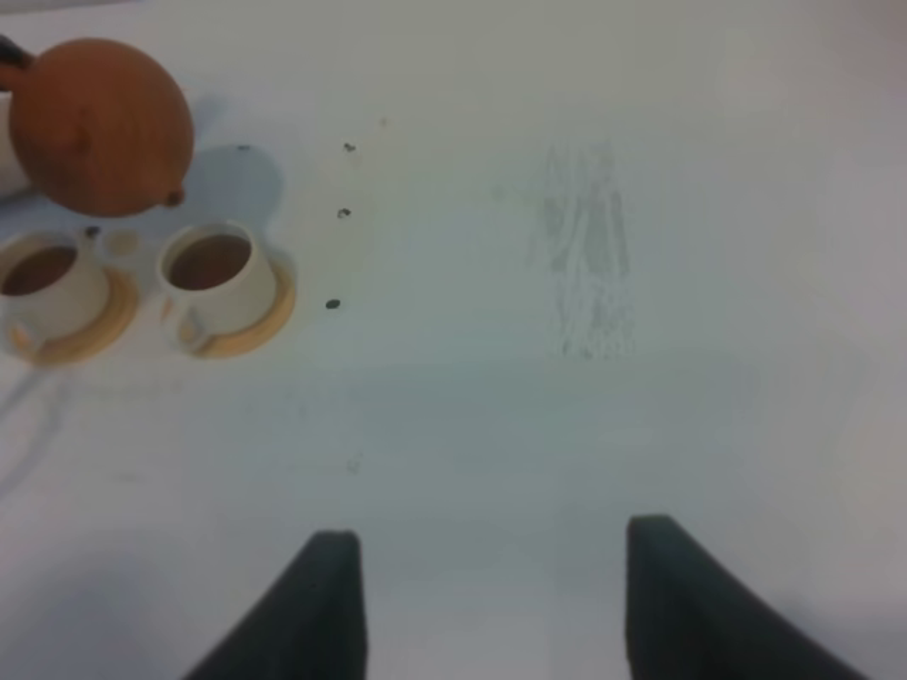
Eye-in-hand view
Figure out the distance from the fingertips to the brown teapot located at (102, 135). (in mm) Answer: 366
